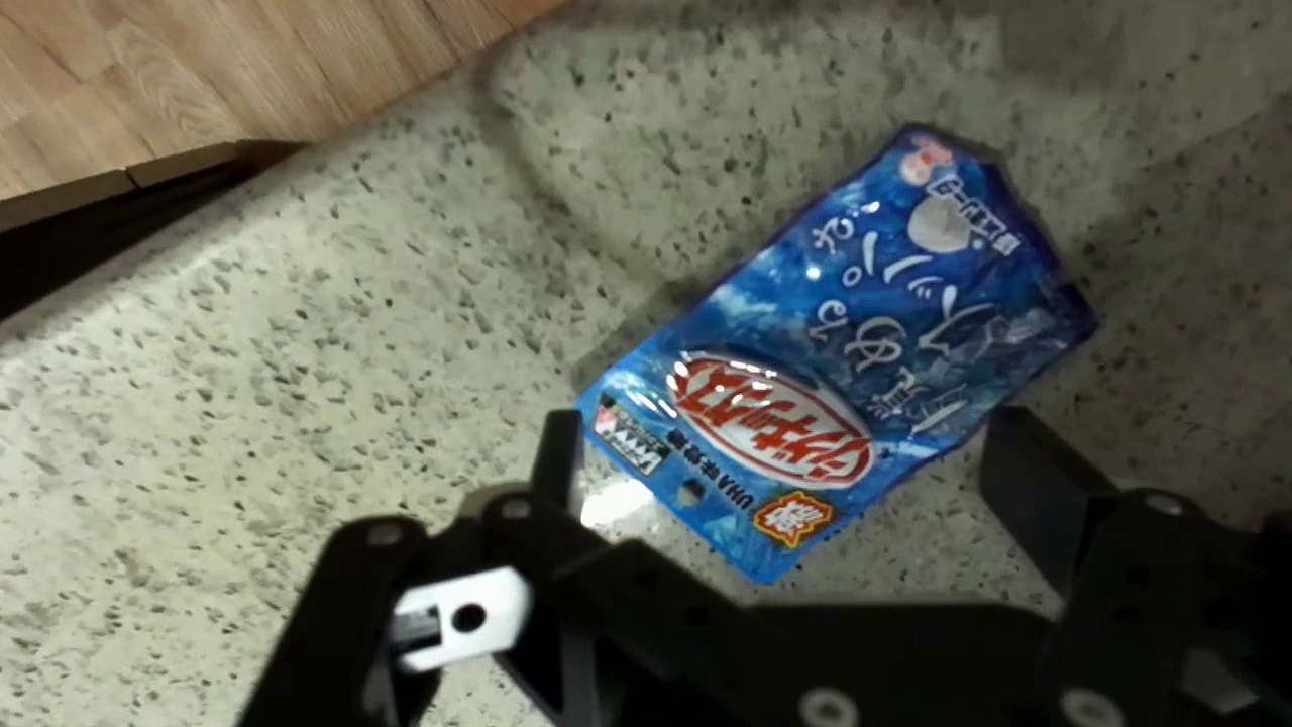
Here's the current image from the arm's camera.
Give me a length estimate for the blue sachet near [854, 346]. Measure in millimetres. 118mm
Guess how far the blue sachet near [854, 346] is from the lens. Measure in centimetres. 18.9cm
